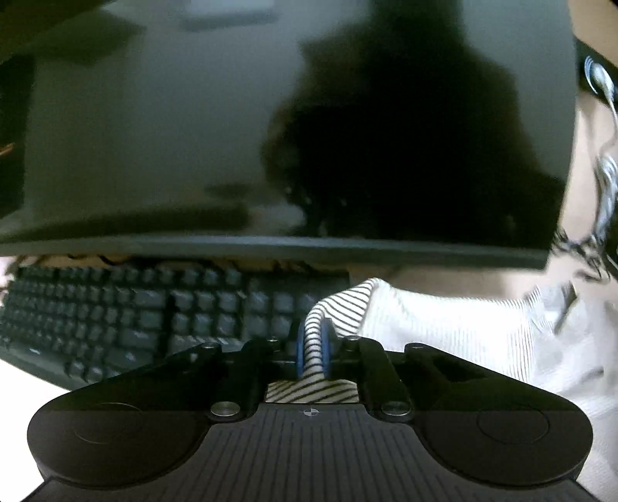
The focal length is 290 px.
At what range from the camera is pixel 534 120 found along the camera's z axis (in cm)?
13.9

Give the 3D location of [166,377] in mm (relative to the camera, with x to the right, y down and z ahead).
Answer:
(-41, 35, 69)

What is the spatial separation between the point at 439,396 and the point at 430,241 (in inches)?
4.98

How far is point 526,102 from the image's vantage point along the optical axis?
0.134 m

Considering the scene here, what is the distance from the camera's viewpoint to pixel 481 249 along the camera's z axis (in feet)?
0.567

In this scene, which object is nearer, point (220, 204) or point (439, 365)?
point (439, 365)

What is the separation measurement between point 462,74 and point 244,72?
12.7 centimetres

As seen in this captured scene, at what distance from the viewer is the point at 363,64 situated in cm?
13.3

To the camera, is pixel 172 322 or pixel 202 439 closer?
pixel 202 439

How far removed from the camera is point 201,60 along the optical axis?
13.1 centimetres

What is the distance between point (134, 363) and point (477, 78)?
10.91 inches

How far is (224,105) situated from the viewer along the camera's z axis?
0.469ft

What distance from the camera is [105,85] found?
130 millimetres

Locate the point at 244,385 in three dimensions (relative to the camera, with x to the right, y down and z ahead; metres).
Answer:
(-0.018, 0.036, 0.072)

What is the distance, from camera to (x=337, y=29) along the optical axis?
0.124 metres

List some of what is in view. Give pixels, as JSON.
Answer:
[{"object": "shirt", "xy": [329, 308]}]

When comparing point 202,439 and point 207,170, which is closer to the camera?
point 202,439

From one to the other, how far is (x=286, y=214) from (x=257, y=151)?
4.0 cm
